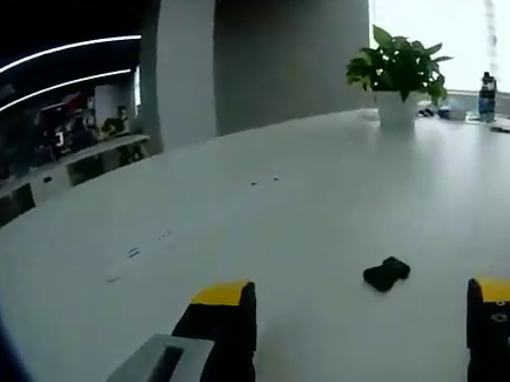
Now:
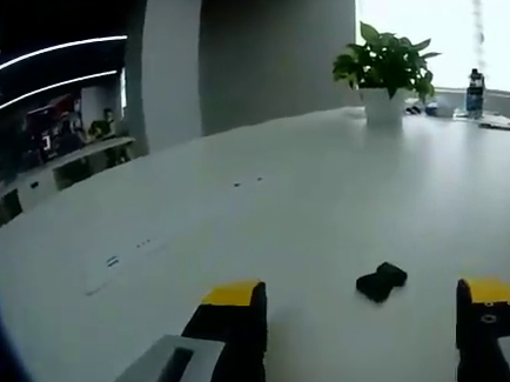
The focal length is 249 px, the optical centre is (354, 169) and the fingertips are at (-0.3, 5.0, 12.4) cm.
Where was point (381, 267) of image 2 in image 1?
[387, 261]
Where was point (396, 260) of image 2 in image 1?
[402, 256]
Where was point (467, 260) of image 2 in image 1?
[478, 263]
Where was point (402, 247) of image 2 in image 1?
[410, 247]
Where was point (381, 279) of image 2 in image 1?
[386, 271]
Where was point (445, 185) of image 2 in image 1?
[457, 189]
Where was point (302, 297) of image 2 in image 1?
[307, 295]
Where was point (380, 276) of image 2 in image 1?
[385, 269]
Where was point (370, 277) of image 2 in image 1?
[376, 270]
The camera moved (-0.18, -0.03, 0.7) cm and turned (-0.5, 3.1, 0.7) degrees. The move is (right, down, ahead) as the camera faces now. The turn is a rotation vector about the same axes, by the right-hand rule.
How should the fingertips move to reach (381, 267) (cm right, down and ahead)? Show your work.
Same point in image 1: (387, 261)
Lens distortion: small
Without the rotation = (387, 261) rotated by (0.5, -3.1, -0.7) degrees = (374, 258)
Parallax in y = 258 - 267 = -9 px, too small to triangulate
Depth by eye: about 15.7 cm
Right of the camera: about 1.8 cm
Down from the camera: about 6.6 cm
From the fingertips = (right, down, depth) - fingertips = (1.8, 6.6, 15.7) - (-0.3, 5.0, 12.4) = (2.1, 1.6, 3.3) cm
If I closed now, would that point be between the fingertips? no
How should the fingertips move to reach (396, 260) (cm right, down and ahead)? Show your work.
Same point in image 1: (402, 256)
Lens distortion: small
Without the rotation = (402, 256) rotated by (0.5, -3.1, -0.7) degrees = (389, 252)
Parallax in y = 252 - 260 = -8 px, too small to triangulate
Depth by eye: about 17.3 cm
Right of the camera: about 3.1 cm
Down from the camera: about 6.8 cm
From the fingertips = (right, down, depth) - fingertips = (3.1, 6.8, 17.3) - (-0.3, 5.0, 12.4) = (3.4, 1.8, 4.9) cm
If I closed now, would that point be between the fingertips? no
